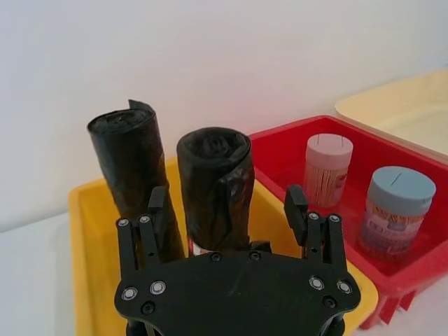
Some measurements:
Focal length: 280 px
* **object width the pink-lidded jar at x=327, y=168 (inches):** 1.8
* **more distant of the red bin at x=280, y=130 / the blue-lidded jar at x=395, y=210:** red bin
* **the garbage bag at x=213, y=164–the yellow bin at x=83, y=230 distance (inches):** 6.8
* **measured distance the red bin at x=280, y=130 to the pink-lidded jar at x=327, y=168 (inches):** 4.0
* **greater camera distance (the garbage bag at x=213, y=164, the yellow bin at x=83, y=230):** yellow bin
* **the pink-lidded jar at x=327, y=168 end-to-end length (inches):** 3.5
